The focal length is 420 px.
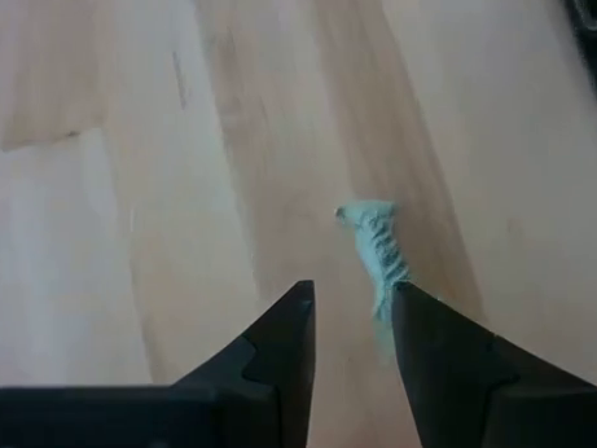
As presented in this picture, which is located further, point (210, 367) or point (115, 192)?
point (115, 192)

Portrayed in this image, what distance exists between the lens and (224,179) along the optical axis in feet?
0.545

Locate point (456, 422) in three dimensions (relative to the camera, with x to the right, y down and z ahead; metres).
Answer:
(0.026, 0.033, 0.068)

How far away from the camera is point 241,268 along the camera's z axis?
16.1 centimetres

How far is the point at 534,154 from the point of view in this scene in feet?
0.520

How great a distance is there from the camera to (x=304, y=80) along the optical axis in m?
0.169

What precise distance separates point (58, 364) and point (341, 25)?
17.3cm

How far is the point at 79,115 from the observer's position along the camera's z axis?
17.3cm

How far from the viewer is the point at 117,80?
0.174m

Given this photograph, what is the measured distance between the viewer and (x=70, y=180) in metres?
0.170

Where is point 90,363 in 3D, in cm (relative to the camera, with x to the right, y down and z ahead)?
(-7.9, 5.3, 16.1)

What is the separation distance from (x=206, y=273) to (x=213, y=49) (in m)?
0.091

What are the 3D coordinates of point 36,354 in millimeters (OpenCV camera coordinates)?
(-99, 50, 162)

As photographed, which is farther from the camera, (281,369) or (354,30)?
(354,30)

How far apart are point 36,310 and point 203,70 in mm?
114

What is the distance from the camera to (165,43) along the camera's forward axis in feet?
0.573

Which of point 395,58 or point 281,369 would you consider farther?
point 395,58

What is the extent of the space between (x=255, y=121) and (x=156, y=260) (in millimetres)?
67

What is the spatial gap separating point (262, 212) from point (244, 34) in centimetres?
7.5

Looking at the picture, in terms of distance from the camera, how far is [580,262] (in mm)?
151

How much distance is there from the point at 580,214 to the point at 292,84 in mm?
123
